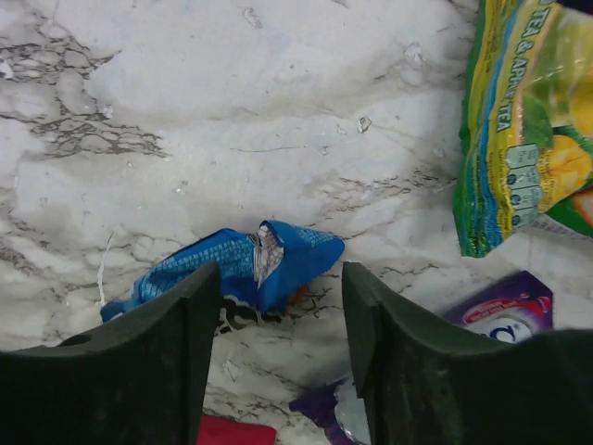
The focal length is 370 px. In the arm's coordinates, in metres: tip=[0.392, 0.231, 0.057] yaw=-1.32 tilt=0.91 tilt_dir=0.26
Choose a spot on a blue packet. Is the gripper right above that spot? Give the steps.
Blue packet: at (296, 256)
Spot straight below the gripper: (281, 269)
Offset right in the picture ≈ 0.006 m
Offset up in the picture ≈ 0.005 m
Picture right, in the arm's axes = (cos(yaw), sin(yaw)) = (cos(-1.32), sin(-1.32)) = (0.248, -0.969)
Picture up, in the arm's axes = (-sin(yaw), cos(yaw)) = (0.969, 0.248)
Move = offset right × picture right + offset up × picture up = 0.006 × (0.248, -0.969) + 0.005 × (0.969, 0.248) = (0.006, -0.005) m
Target = tip + move = (0.392, 0.231) + (0.006, -0.005) = (0.398, 0.226) m
Distance to move = √(0.006² + (-0.005)²) = 0.008 m
Lined up (within 0.02 m)? 0.008 < 0.02, so yes
